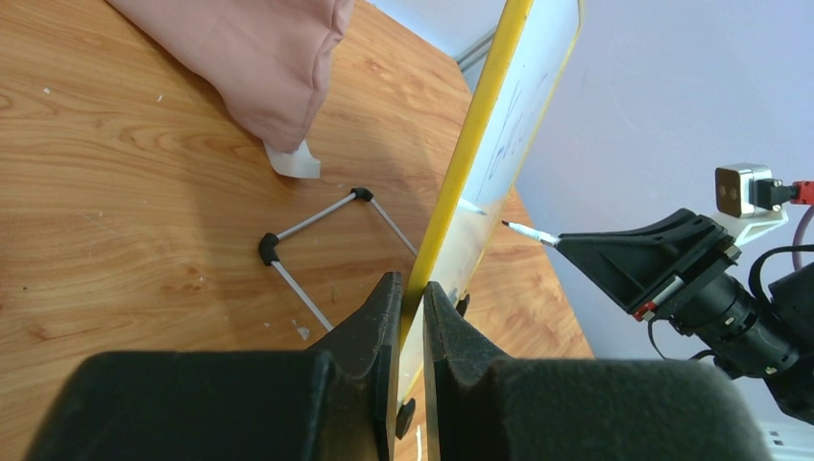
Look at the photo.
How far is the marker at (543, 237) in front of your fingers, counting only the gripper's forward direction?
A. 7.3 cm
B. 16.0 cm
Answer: B.
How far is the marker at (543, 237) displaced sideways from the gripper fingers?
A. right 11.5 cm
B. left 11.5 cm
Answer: A.
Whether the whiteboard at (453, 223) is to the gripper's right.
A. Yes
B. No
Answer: A.
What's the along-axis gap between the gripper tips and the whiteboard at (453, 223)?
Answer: 0.7 cm
